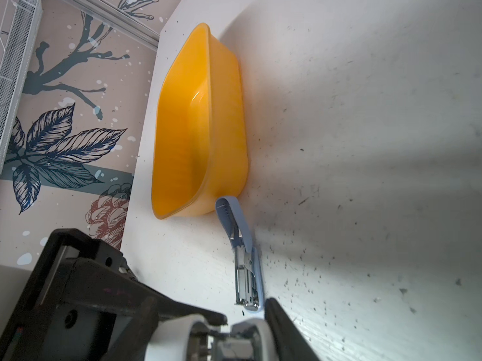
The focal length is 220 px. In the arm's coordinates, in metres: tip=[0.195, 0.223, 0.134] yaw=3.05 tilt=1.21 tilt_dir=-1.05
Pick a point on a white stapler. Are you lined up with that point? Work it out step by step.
White stapler: at (173, 349)
Where the gripper would land if lowered straight down: (348, 297)
Offset right in the image ≈ 0.006 m (as if seen from straight overhead; perspective puts the point's pixel left of the landing spot)
Offset up in the image ≈ -0.011 m
Image right, in the arm's axes = (cos(yaw), sin(yaw)) = (cos(3.05), sin(3.05)) = (-0.996, 0.091)
Image up, in the arm's axes = (-sin(yaw), cos(yaw)) = (-0.091, -0.996)
Move = offset right * image right + offset up * image up = 0.006 * (-0.996, 0.091) + (-0.011) * (-0.091, -0.996) = (-0.005, 0.012) m
Target = tip + move = (0.195, 0.223) + (-0.005, 0.012) = (0.190, 0.235) m
Distance to move = sqrt((-0.005)^2 + 0.012^2) = 0.013 m
Lined up (within 0.02 m)? 0.013 < 0.02, so yes
